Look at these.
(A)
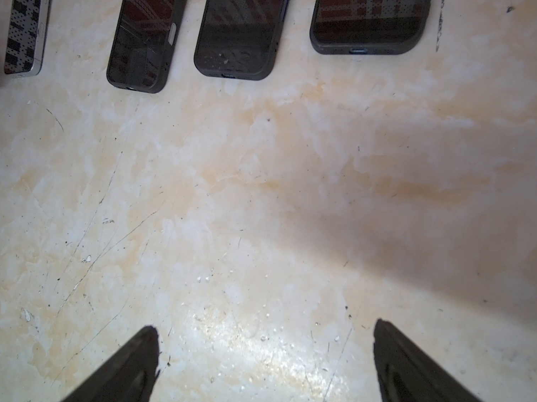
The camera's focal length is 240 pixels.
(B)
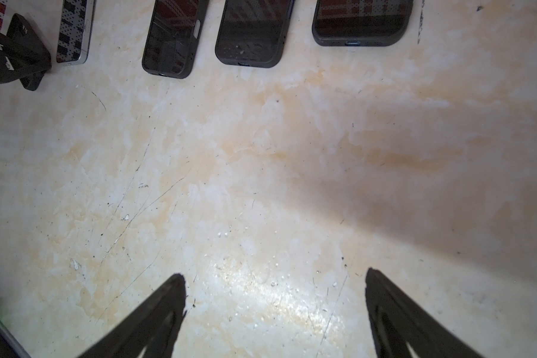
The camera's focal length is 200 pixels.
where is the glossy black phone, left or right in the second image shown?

right

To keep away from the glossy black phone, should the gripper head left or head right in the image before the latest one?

left

